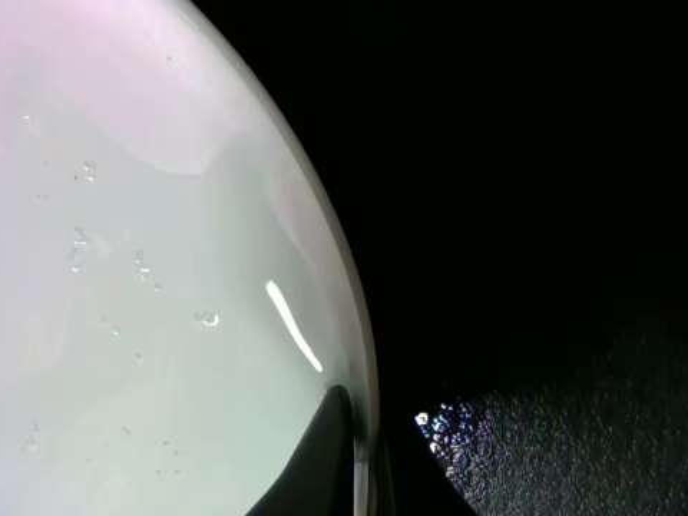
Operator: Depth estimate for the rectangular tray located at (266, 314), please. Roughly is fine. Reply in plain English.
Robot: I can't answer that: there isn't a rectangular tray in the photo.
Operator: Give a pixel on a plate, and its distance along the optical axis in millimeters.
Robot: (89, 287), 106 millimetres
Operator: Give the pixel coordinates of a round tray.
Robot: (118, 258)
